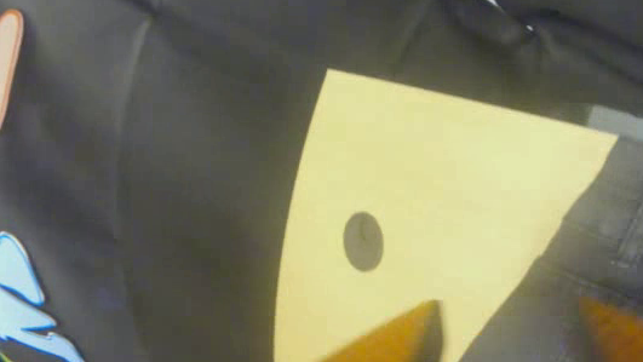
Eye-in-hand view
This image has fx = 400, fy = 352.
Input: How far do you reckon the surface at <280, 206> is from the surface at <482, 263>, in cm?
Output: 35.6 centimetres
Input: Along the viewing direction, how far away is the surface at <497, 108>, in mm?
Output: 225 millimetres
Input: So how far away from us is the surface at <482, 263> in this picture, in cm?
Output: 22.2 centimetres
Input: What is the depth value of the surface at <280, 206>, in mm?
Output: 542 millimetres
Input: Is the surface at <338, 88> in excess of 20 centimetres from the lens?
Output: Yes
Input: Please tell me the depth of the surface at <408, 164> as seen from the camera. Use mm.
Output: 286 millimetres
